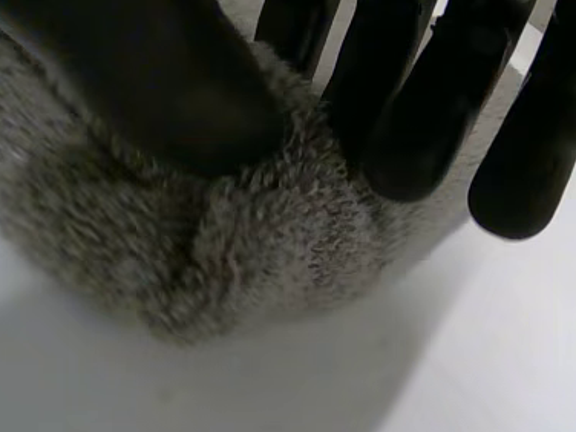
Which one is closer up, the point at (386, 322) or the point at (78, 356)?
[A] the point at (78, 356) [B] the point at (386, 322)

A

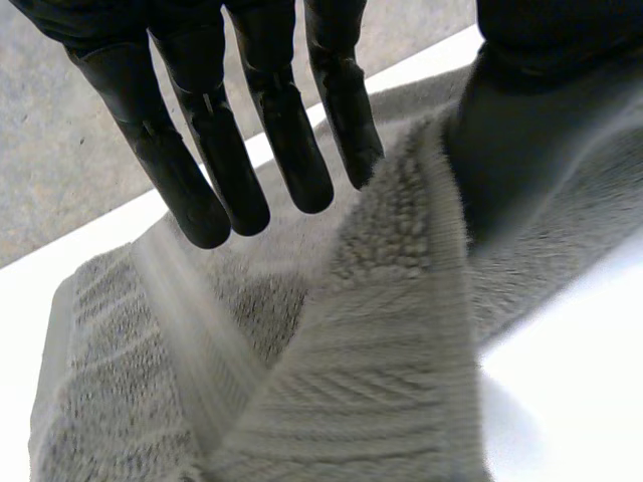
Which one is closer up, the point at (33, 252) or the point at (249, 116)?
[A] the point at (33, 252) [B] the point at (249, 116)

A

